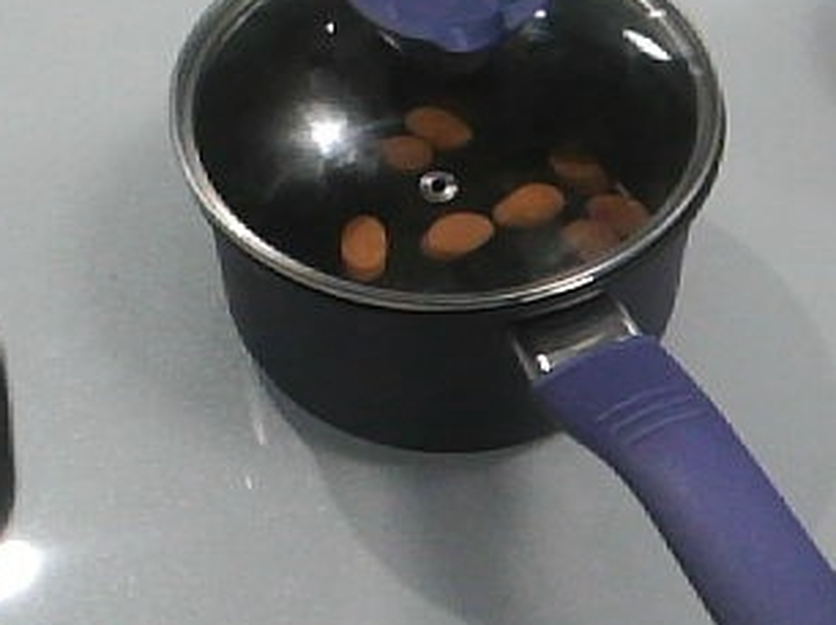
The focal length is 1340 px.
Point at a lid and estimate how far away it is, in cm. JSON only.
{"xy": [454, 113], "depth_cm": 47.8}
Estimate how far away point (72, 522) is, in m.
0.42
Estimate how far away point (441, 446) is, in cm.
43.0
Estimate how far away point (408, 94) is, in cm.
47.0
